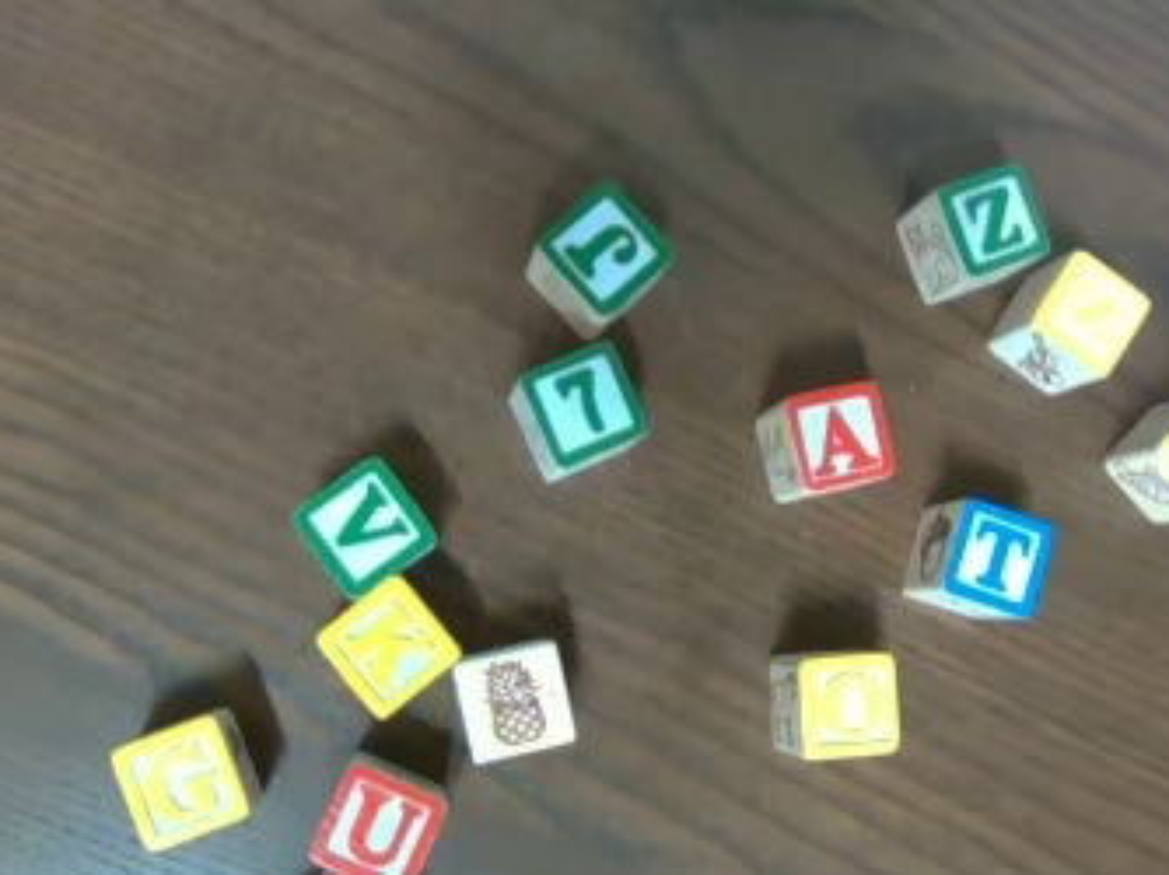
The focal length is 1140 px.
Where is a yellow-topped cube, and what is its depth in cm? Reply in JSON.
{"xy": [1079, 309], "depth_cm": 35.0}
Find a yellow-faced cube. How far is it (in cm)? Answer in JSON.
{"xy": [838, 722], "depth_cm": 33.8}
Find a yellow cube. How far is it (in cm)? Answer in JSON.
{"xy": [386, 642], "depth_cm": 32.0}
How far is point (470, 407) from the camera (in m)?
0.355
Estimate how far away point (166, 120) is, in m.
0.345
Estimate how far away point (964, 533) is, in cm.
34.2
